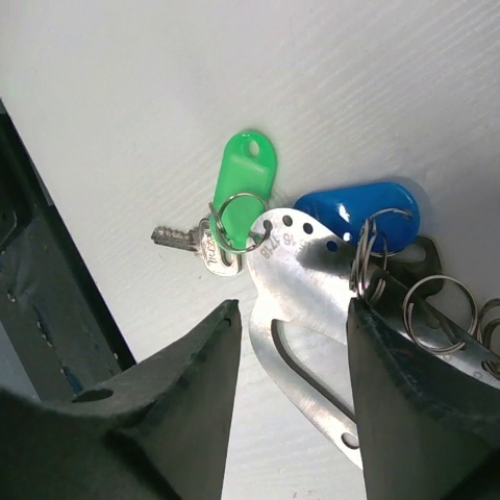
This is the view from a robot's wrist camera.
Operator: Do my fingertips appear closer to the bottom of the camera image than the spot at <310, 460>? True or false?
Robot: False.
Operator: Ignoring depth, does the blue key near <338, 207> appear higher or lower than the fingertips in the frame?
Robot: Higher.
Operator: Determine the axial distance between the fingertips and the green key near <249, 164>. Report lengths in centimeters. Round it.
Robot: 5 centimetres.
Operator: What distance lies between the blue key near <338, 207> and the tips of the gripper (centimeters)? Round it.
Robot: 4 centimetres.
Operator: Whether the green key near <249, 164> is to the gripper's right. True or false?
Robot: False.
